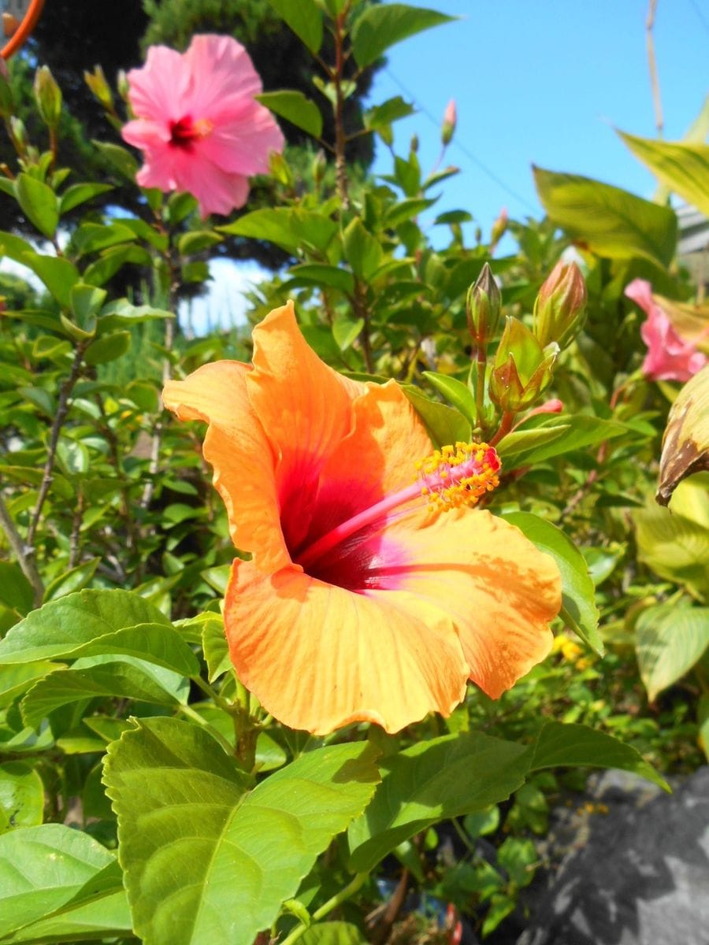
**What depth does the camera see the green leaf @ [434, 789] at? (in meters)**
0.314 meters

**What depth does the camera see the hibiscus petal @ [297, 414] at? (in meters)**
0.308 meters

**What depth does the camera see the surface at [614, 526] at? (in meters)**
0.755 meters

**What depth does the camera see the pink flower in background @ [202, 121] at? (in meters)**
0.553 meters

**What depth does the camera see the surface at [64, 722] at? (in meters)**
0.359 meters

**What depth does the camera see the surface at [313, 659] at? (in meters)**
0.266 meters

